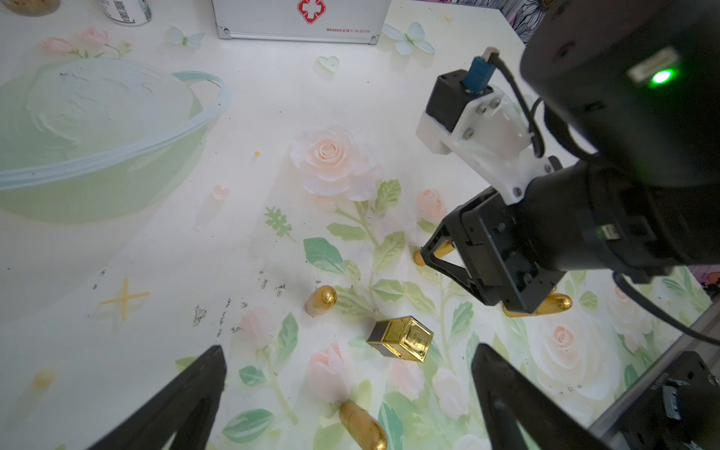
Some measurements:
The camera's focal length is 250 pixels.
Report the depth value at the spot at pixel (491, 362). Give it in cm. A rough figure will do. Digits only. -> 9
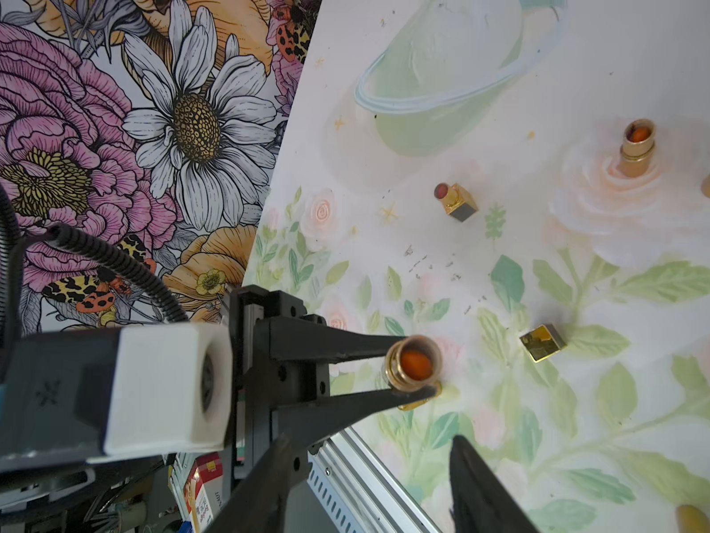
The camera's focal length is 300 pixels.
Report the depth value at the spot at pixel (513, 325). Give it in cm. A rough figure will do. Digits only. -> 29
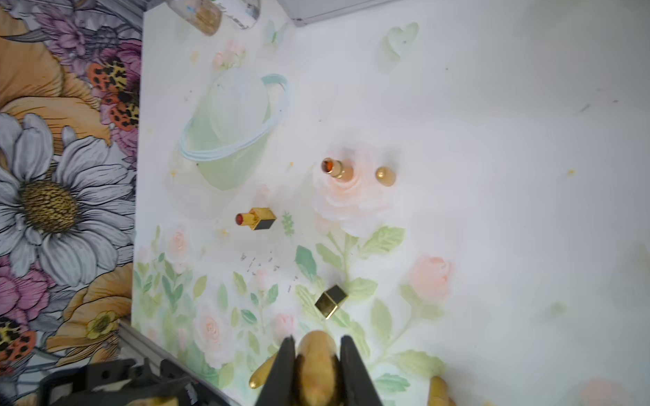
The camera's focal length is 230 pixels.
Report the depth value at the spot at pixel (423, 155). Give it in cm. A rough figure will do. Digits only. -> 27
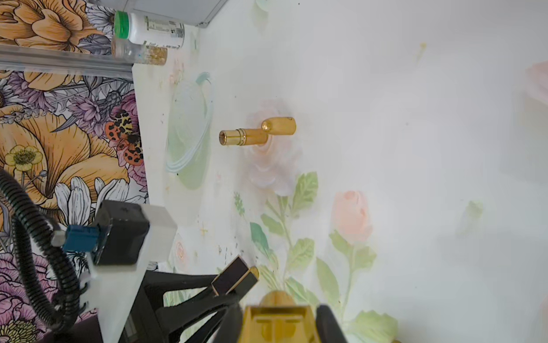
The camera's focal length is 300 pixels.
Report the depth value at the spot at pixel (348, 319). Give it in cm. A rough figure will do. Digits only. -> 30
